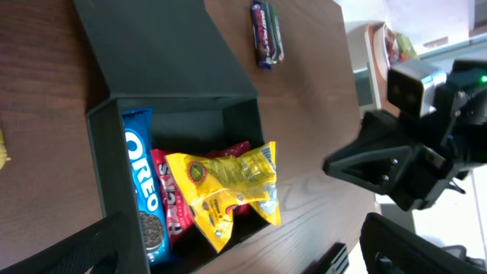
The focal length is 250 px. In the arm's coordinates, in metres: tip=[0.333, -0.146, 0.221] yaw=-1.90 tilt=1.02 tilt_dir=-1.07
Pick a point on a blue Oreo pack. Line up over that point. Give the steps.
Blue Oreo pack: pixel (138, 116)
Spot straight below the gripper: (75, 204)
Error right in the picture ≈ 0.036 m
Error up in the picture ≈ 0.093 m
Picture right, in the arm's axes = (cos(yaw), sin(yaw)) = (cos(-1.90), sin(-1.90)) = (-0.323, -0.946)
Picture up, in the arm's axes = (-sin(yaw), cos(yaw)) = (0.946, -0.323)
Move = error right × picture right + error up × picture up = 0.036 × (-0.323, -0.946) + 0.093 × (0.946, -0.323) = (0.076, -0.064) m
Goal = tip + move = (0.333, -0.146) + (0.076, -0.064) = (0.409, -0.210) m
Distance to move = √(0.076² + (-0.064)²) = 0.099 m
Already lined up (within 0.02 m)? 0.099 ≥ 0.02, so no
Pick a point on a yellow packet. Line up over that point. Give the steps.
Yellow packet: pixel (222, 183)
Spot straight below the gripper: (75, 204)
Error right in the picture ≈ 0.116 m
Error up in the picture ≈ 0.024 m
Picture right, in the arm's axes = (cos(yaw), sin(yaw)) = (cos(-1.90), sin(-1.90)) = (-0.323, -0.946)
Picture up, in the arm's axes = (-sin(yaw), cos(yaw)) = (0.946, -0.323)
Move = error right × picture right + error up × picture up = 0.116 × (-0.323, -0.946) + 0.024 × (0.946, -0.323) = (-0.015, -0.117) m
Goal = tip + move = (0.333, -0.146) + (-0.015, -0.117) = (0.318, -0.263) m
Distance to move = √((-0.015)² + (-0.117)²) = 0.118 m
Already lined up (within 0.02 m)? 0.118 ≥ 0.02, so no
